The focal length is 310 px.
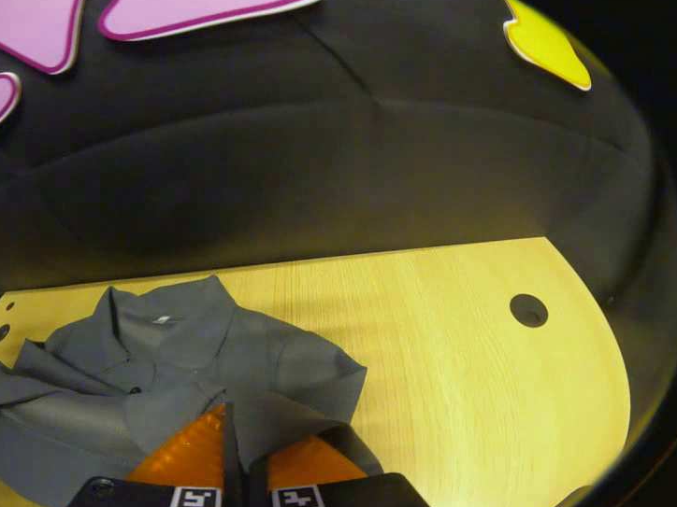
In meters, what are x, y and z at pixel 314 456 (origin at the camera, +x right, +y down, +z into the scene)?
(-0.001, 0.079, 0.083)

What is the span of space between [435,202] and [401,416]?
0.850ft

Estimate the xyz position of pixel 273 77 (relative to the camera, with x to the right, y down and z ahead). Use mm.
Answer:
(-36, -157, 195)

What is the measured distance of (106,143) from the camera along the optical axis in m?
0.193

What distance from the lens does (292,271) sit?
0.394 meters

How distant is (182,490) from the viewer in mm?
48

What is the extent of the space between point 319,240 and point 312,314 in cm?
10.3

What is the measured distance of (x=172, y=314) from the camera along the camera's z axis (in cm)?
32.3

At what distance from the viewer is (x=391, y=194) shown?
325 mm

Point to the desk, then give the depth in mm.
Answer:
[459, 344], 292 mm

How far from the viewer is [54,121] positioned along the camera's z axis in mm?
152

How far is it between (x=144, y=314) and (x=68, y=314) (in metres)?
0.178

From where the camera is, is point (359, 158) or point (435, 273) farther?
point (435, 273)

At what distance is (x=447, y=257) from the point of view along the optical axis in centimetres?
40.7

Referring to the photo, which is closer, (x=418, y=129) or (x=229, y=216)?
(x=418, y=129)

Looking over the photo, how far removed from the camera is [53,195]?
215 millimetres

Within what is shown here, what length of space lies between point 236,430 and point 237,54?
26.5 centimetres

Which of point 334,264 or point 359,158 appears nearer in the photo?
point 359,158
